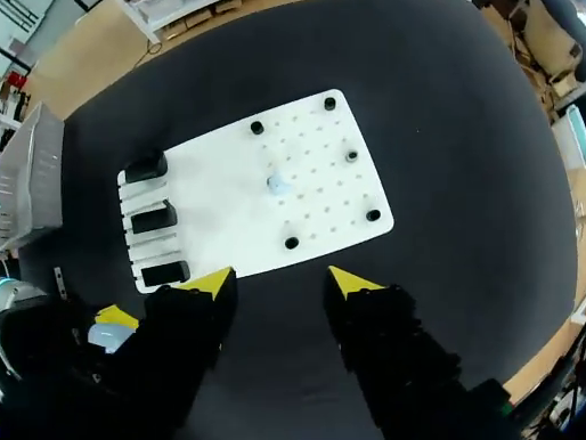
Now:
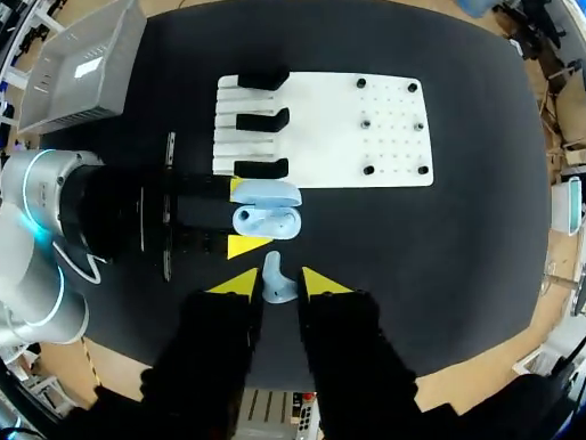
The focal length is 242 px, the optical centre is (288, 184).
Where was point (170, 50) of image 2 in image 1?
[82, 151]
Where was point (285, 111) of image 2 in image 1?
[166, 202]
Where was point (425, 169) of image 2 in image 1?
[376, 212]
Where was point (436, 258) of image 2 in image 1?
[424, 314]
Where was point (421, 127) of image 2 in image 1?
[354, 155]
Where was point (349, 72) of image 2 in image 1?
[245, 117]
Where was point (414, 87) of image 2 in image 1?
[332, 102]
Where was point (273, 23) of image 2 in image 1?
[158, 89]
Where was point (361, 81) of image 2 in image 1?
[256, 125]
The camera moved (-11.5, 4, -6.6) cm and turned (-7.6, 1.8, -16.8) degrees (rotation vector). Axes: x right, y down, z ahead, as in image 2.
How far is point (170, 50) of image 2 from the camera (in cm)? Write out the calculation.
Same point in image 1: (82, 151)
Lens distortion: too large to triangulate
Estimated depth ≈ 33.0 cm
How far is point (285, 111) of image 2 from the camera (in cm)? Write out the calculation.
Same point in image 1: (166, 202)
Lens distortion: too large to triangulate
Estimated depth ≈ 26.5 cm
